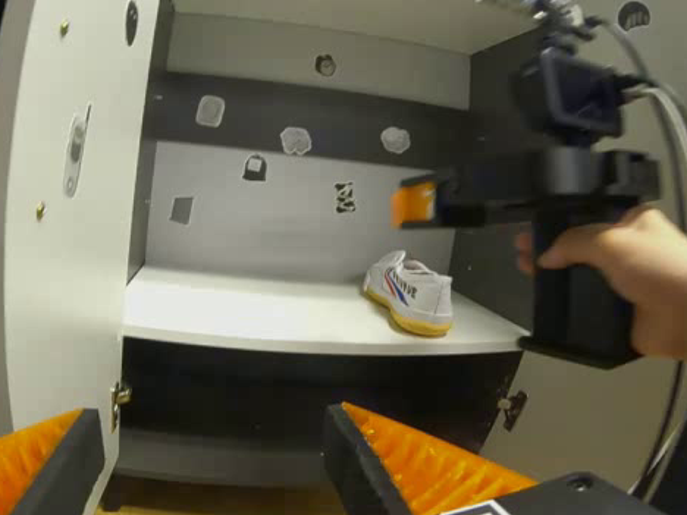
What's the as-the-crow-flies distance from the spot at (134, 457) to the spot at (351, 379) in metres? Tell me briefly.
Straight-line distance, the spot at (134, 457) to the spot at (351, 379): 0.394m.
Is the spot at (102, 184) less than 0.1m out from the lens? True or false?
false
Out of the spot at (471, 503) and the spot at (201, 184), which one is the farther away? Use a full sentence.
In this photo, of the spot at (471, 503) and the spot at (201, 184), the more distant one is the spot at (201, 184).
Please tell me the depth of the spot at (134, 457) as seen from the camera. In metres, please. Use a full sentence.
In this image, the depth of the spot at (134, 457) is roughly 0.445m.
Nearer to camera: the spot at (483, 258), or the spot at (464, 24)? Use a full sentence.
Weighing the spot at (483, 258) against the spot at (464, 24) for camera distance, the nearer is the spot at (464, 24).
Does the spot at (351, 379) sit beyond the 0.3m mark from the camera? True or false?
true
